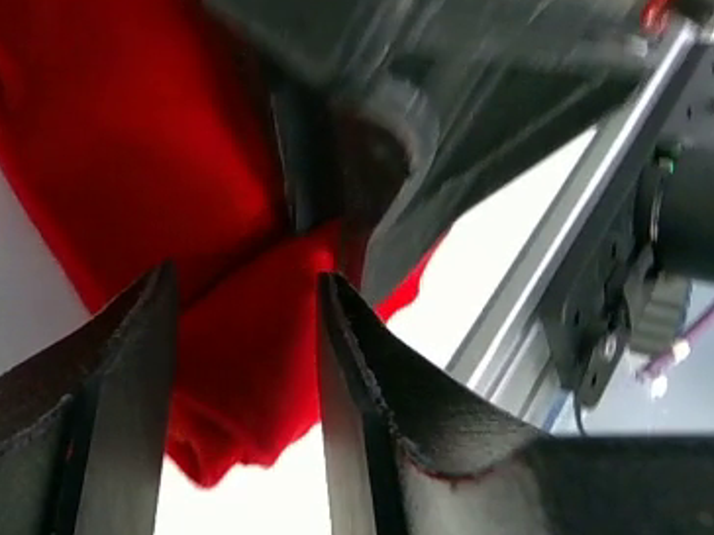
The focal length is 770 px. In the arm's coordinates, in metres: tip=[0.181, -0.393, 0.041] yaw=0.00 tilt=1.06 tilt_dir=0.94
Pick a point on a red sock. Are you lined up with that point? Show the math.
Red sock: pixel (124, 126)
Going straight down, the gripper lands at: (182, 272)
Offset right in the image: about -0.014 m
Offset up in the image: about 0.030 m
Image right, in the arm's axes = (cos(yaw), sin(yaw)) = (cos(0.00), sin(0.00)) = (1.000, 0.000)
Image up, in the arm's axes = (-sin(yaw), cos(yaw)) = (0.000, 1.000)
Move = offset right * image right + offset up * image up = -0.014 * (1.000, 0.000) + 0.030 * (0.000, 1.000) = (-0.014, 0.030) m
New position = tip + move = (0.181, -0.393) + (-0.014, 0.030) = (0.167, -0.363) m
Distance to move = sqrt((-0.014)^2 + 0.030^2) = 0.033 m
Lined up (within 0.02 m)? 0.033 >= 0.02, so no
